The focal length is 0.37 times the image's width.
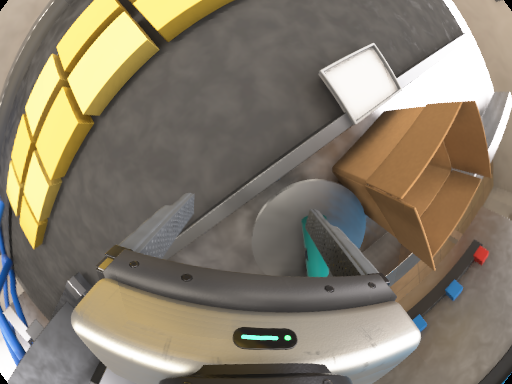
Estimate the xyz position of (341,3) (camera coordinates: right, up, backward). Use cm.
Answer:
(17.6, 38.8, -21.9)

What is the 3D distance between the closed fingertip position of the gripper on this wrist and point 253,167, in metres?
0.122

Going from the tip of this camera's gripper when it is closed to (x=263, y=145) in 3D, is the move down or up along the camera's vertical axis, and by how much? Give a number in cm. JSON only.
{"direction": "up", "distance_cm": 9.8}

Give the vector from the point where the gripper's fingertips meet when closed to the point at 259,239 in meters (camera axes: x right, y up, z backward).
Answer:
(0.011, -0.059, -0.106)

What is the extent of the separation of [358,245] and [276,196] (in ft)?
0.657

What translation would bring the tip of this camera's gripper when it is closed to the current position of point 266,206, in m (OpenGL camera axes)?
(0.022, -0.001, -0.092)

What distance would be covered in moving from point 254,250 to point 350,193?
0.194 meters

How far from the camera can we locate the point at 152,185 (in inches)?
12.37

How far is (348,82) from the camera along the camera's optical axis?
0.819 feet

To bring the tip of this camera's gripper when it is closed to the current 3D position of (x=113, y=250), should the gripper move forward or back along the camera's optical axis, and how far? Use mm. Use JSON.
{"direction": "back", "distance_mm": 129}

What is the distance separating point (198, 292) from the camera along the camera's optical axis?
0.059m

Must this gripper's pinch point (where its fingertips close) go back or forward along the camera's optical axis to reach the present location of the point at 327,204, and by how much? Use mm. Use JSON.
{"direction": "forward", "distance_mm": 90}

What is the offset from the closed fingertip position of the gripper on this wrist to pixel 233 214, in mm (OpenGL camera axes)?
(-37, -20, -139)

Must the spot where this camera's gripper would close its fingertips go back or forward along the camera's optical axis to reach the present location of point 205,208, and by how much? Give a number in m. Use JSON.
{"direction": "forward", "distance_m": 0.122}

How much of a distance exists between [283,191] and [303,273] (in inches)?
6.72

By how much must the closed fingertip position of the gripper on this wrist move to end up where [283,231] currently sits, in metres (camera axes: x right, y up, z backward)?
(0.051, -0.044, -0.099)

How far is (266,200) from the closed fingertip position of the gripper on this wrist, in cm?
13.6

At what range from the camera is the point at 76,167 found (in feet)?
0.969

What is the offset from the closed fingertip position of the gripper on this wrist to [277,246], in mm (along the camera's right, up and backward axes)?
(42, -72, -107)

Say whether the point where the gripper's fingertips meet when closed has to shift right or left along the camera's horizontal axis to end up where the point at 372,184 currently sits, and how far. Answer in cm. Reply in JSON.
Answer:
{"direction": "right", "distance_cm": 14.3}
